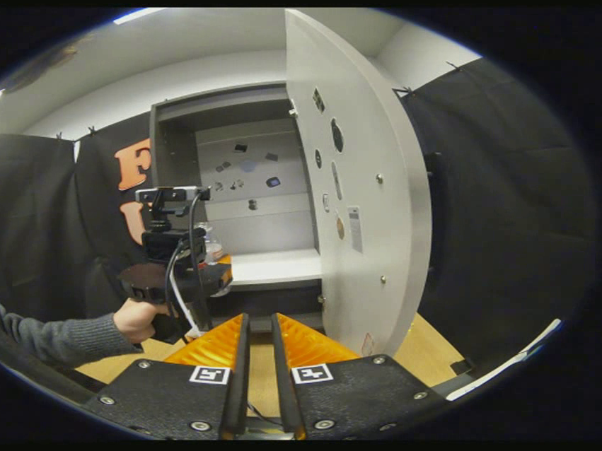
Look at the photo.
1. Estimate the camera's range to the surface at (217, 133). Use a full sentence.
Seen from the camera, the surface at (217, 133) lies at a depth of 87.2 cm.
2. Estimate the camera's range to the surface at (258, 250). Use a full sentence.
Seen from the camera, the surface at (258, 250) lies at a depth of 100.6 cm.
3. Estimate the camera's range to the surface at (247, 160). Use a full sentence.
Seen from the camera, the surface at (247, 160) lies at a depth of 93.0 cm.
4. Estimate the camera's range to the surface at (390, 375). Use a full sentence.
Seen from the camera, the surface at (390, 375) lies at a depth of 6.6 cm.
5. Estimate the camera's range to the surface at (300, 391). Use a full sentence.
Seen from the camera, the surface at (300, 391) lies at a depth of 6.1 cm.
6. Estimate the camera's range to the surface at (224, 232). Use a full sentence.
Seen from the camera, the surface at (224, 232) lies at a depth of 96.6 cm.
